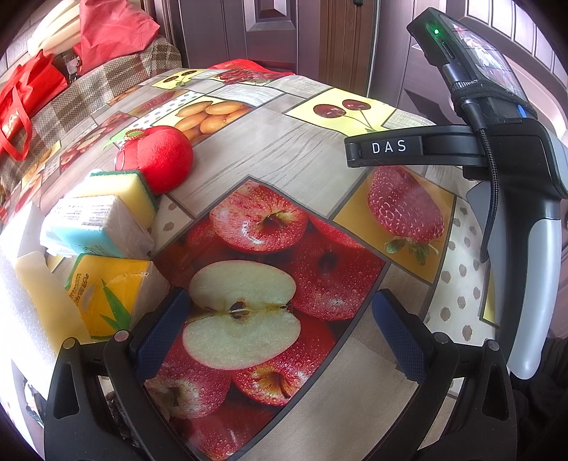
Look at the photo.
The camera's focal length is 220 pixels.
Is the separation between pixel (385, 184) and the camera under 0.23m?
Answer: yes
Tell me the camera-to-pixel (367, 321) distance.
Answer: 0.104m from the camera.
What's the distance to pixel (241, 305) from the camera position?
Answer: It's 0.111m away.
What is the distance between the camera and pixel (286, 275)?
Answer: Its depth is about 0.121m.
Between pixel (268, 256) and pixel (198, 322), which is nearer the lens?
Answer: Pixel (198, 322) is nearer the lens.
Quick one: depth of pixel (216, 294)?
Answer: 0.114m from the camera.
